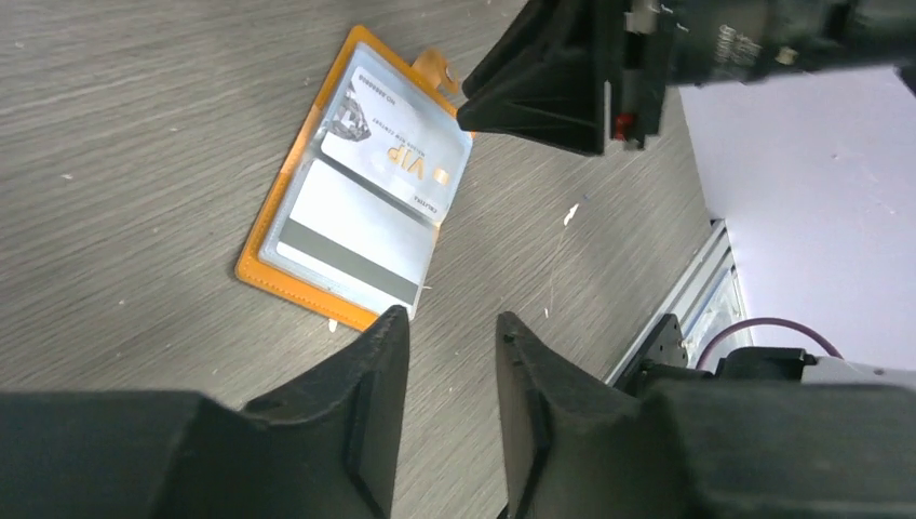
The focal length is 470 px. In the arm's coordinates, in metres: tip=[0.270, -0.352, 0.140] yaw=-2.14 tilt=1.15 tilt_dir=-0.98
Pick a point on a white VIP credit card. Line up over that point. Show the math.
White VIP credit card: pixel (389, 134)
Spot straight below the gripper: (295, 318)
Offset right in the picture ≈ 0.040 m
Offset up in the picture ≈ 0.103 m
Picture right, in the arm's axes = (cos(yaw), sin(yaw)) = (cos(-2.14), sin(-2.14)) = (-0.539, -0.842)
Picture up, in the arm's axes = (-sin(yaw), cos(yaw)) = (0.842, -0.539)
Move = offset right × picture right + offset up × picture up = 0.040 × (-0.539, -0.842) + 0.103 × (0.842, -0.539) = (0.065, -0.089) m
New position = tip + move = (0.270, -0.352) + (0.065, -0.089) = (0.335, -0.441) m
Distance to move = √(0.065² + (-0.089)²) = 0.110 m
Lined up already (within 0.02 m)? 0.110 ≥ 0.02, so no
